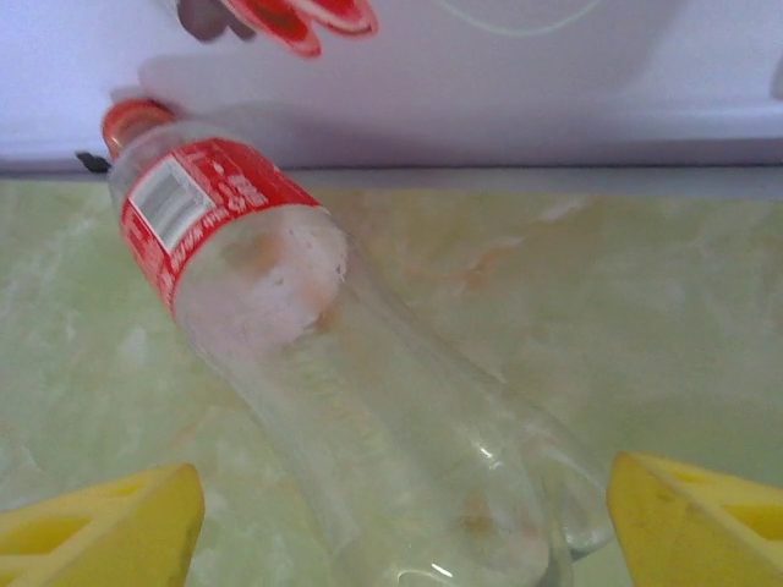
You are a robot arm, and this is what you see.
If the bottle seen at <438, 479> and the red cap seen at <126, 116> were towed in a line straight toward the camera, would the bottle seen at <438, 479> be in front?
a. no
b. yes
b.
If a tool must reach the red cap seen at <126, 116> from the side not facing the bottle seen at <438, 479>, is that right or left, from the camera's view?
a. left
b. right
a.
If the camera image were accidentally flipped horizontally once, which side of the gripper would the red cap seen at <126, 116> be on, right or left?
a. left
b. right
b.
